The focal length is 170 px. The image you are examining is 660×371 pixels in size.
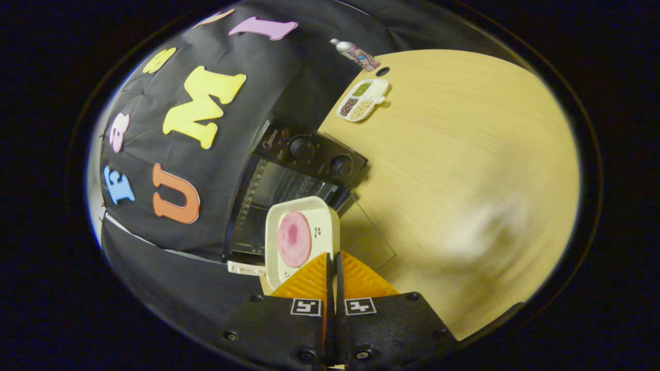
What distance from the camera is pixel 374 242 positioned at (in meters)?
0.245

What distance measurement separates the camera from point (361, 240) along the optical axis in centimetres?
26.7

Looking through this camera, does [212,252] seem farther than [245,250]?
Yes

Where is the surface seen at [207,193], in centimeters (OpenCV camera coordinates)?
(-57.3, 2.1, 60.1)

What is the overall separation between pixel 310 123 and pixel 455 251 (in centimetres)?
65.1

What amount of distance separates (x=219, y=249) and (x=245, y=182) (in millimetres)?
940

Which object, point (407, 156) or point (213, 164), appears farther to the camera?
point (213, 164)

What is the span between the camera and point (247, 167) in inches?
8.25

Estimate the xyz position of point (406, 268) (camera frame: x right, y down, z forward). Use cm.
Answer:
(10.4, 12.4, 18.7)

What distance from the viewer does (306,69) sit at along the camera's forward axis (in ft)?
1.522

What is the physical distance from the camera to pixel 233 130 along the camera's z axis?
516 mm

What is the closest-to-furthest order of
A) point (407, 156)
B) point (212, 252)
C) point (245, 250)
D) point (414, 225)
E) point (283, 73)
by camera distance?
point (414, 225) → point (407, 156) → point (245, 250) → point (283, 73) → point (212, 252)

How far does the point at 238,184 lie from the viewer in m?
0.224

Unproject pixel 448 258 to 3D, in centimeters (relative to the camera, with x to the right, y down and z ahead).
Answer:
(14.4, 9.6, 14.5)

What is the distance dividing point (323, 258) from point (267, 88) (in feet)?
2.113

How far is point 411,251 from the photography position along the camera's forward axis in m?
0.190

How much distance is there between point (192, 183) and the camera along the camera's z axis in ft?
1.782

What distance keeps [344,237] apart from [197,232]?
89.7cm

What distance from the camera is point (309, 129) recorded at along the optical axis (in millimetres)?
213

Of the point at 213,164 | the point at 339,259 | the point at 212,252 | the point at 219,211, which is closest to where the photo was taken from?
the point at 339,259

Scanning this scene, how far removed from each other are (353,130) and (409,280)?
37.3 cm

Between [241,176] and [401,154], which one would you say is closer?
[241,176]

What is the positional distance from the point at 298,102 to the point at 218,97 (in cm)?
32.8
